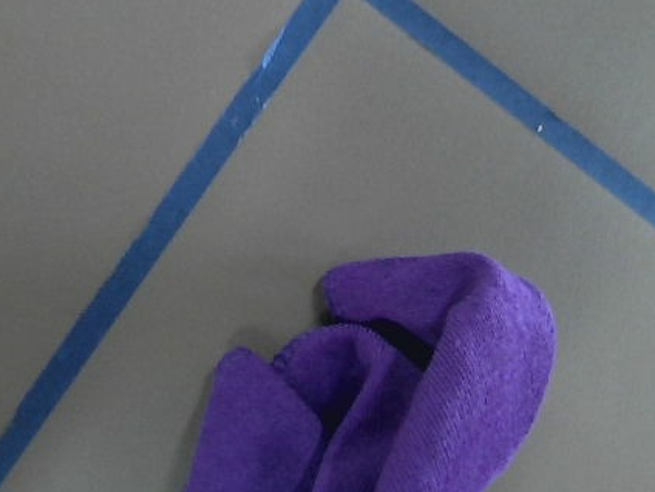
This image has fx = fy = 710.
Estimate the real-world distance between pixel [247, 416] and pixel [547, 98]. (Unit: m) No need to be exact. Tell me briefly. From pixel [247, 416] to pixel [547, 98] it is 0.15 metres.
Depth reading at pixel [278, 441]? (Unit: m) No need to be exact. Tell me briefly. Looking through the camera, pixel [278, 441] is about 0.22 metres away.
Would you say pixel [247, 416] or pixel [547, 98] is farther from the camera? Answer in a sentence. Looking at pixel [247, 416] and pixel [547, 98], the one further back is pixel [547, 98].
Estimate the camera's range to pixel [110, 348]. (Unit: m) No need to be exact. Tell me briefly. From the lens, pixel [110, 348] is about 0.23 metres away.
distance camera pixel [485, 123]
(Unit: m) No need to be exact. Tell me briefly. The camera depth at pixel [485, 123] is 0.25 metres.
